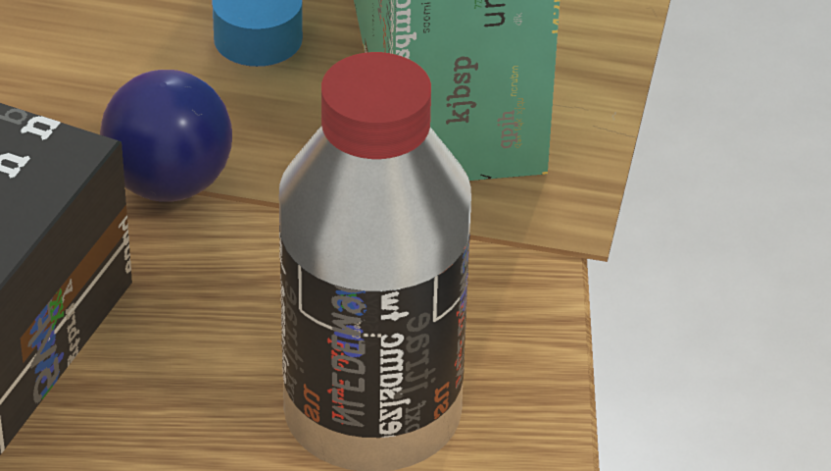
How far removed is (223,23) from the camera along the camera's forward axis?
0.911 meters

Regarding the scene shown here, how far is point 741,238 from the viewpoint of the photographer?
1967 millimetres

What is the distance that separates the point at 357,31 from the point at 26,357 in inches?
8.18

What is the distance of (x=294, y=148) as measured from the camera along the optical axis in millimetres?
887

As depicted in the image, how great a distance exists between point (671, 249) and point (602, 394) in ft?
0.525

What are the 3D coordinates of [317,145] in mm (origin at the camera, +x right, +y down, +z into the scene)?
(-27, -25, 731)

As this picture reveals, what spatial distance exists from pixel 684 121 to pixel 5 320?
134.8 cm

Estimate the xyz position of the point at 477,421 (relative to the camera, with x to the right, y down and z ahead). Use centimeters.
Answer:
(1.9, 5.6, 80.1)

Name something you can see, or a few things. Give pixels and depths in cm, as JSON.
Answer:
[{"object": "cap", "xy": [257, 30], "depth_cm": 90.7}, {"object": "bottle", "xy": [373, 273], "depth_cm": 73.0}]

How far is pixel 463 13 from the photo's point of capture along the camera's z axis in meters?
0.827

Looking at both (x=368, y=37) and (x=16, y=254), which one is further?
(x=368, y=37)

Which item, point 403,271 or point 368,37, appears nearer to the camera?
point 403,271

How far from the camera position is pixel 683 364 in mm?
1871

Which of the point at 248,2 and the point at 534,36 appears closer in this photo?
the point at 534,36

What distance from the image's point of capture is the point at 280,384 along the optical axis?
81.1cm

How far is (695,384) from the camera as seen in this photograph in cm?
185.7

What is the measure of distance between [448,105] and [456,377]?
0.111 metres

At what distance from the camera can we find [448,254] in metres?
0.738
